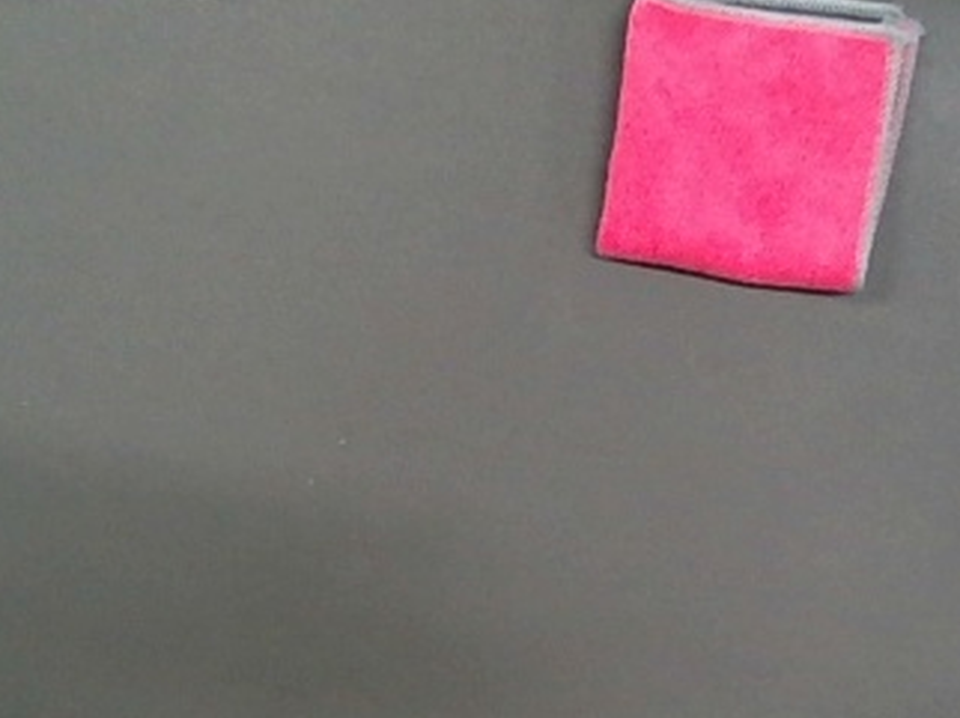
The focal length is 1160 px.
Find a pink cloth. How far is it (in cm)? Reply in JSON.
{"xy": [755, 135], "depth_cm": 50.1}
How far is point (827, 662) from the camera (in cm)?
56.1
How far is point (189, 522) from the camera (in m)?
0.583
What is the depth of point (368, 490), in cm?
56.9
